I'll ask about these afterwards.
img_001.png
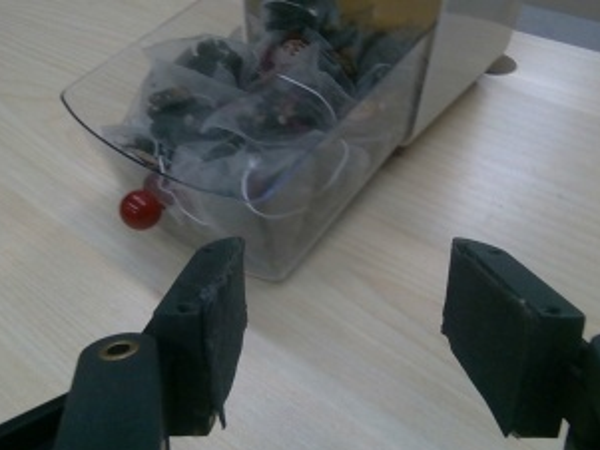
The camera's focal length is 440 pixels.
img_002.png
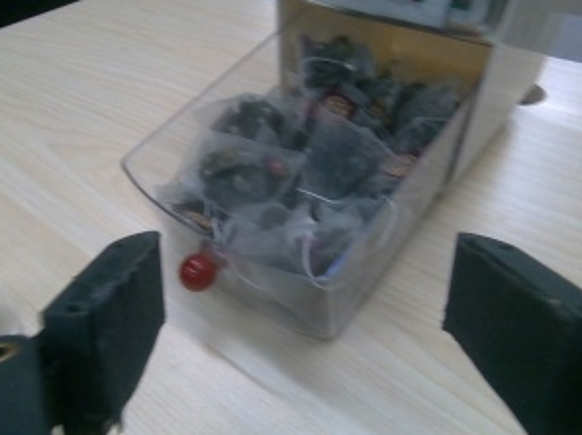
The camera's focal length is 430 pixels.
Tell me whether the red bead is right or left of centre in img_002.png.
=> left
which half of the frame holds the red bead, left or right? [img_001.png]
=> left
